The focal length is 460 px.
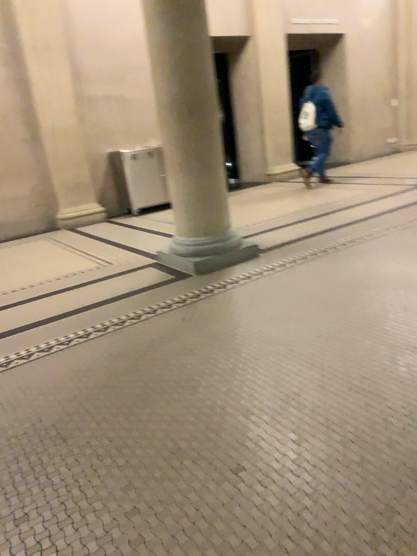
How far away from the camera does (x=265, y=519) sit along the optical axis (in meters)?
1.46

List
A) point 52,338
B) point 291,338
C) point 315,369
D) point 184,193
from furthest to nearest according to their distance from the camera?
point 184,193, point 52,338, point 291,338, point 315,369

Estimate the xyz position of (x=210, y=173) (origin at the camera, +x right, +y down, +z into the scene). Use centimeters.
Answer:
(3, -87, 411)

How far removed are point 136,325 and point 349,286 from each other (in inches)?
58.9

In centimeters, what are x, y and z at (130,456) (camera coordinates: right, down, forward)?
(-31, 73, 184)

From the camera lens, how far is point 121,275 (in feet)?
13.8

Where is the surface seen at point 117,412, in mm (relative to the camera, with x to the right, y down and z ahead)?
(-418, 653, 2145)

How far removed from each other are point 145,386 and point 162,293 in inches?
53.0

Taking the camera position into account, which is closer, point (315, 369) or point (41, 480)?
point (41, 480)

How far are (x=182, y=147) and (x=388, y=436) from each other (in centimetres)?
291

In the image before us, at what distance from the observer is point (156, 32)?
12.0 feet

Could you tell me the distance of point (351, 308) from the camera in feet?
9.46

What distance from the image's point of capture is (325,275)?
350cm

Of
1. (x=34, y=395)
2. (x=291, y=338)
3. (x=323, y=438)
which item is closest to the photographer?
(x=323, y=438)

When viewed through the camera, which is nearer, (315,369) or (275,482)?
(275,482)

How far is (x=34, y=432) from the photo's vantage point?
6.85 feet

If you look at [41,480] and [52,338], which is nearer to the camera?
[41,480]

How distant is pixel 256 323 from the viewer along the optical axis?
2852 millimetres

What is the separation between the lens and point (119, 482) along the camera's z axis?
1709mm

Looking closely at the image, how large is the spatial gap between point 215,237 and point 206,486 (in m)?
2.84

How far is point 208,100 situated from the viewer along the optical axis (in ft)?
13.0

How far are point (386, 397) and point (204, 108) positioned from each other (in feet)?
9.43

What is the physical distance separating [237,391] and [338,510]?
80 cm
